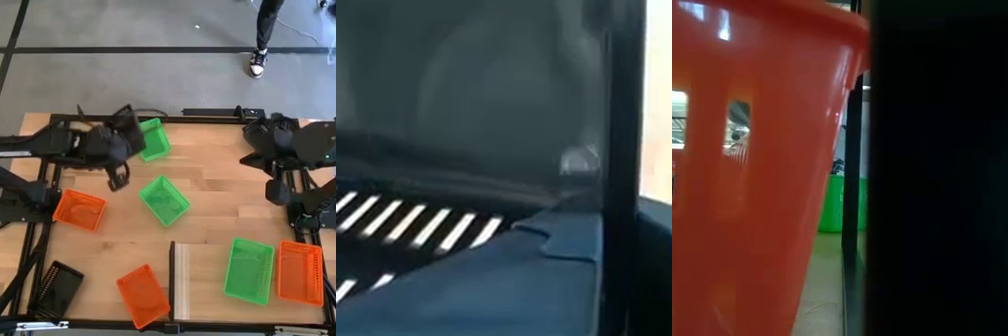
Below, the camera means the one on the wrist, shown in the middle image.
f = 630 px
camera range to the surface at (367, 195): 7.6 inches
depth to the surface at (554, 150): 6.9 inches
range to the surface at (371, 259): 6.7 inches
the surface at (558, 94) camera range: 6.6 inches
